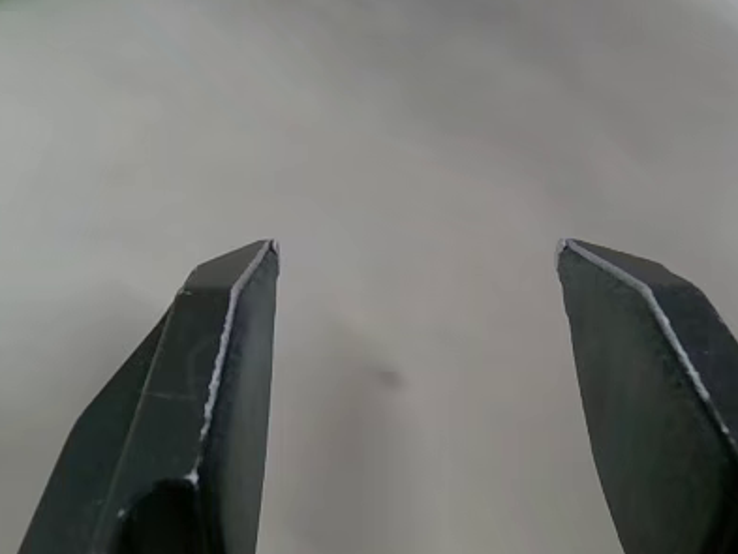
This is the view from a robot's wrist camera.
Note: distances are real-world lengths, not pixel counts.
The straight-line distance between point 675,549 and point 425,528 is 6.2 centimetres.
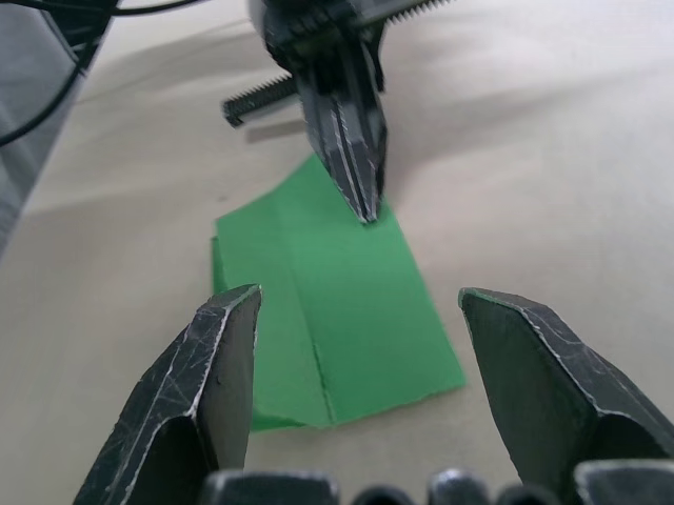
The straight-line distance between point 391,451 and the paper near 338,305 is 4.9 centimetres.
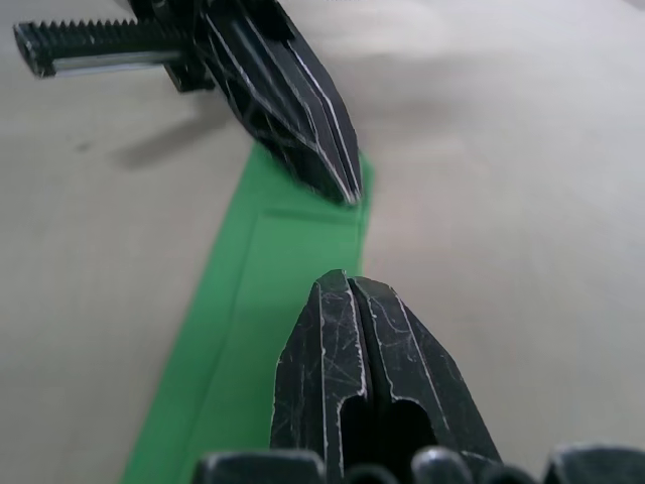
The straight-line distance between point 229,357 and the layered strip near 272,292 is 2.0 centimetres.
